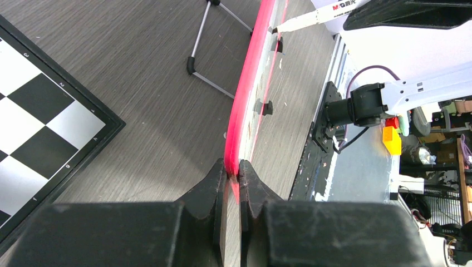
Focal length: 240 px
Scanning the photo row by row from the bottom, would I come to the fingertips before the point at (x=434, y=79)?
Yes.
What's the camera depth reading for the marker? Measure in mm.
Around 161 mm.
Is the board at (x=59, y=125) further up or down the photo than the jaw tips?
In the photo, the board at (x=59, y=125) appears further up.
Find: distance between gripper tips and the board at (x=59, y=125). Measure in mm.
About 183 mm.
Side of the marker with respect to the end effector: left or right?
Looks like right.
